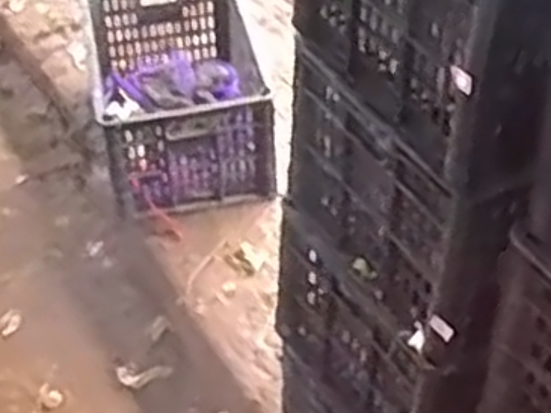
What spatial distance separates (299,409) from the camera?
57.06 inches

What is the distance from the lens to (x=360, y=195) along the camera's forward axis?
1088 mm

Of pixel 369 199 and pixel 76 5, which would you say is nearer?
pixel 369 199

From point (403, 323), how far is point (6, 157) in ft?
4.02

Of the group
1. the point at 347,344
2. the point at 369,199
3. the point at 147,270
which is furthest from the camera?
the point at 147,270

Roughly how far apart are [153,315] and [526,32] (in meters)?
1.10

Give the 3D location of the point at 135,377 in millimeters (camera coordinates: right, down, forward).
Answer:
(-229, 279, 1695)

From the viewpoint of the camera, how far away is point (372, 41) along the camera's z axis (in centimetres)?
94.3

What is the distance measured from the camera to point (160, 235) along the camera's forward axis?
186.4 cm

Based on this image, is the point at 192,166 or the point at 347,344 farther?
the point at 192,166

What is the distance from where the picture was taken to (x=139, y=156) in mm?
1756

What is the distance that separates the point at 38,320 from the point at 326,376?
0.64 metres

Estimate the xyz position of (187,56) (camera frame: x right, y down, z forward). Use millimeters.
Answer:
(-175, -300, 2053)

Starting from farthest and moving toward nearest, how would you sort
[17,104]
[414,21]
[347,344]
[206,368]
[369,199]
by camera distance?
1. [17,104]
2. [206,368]
3. [347,344]
4. [369,199]
5. [414,21]

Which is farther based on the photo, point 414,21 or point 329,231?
point 329,231

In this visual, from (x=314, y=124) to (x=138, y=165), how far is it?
72.4cm

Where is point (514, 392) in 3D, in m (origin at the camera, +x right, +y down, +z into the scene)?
(0.220, 0.172, 0.977)

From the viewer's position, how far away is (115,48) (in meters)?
1.97

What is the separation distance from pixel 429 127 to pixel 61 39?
1502 mm

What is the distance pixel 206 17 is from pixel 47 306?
2.142ft

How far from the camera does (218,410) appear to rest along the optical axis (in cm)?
161.6

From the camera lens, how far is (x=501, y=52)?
0.81m

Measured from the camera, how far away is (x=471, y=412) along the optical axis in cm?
103.2
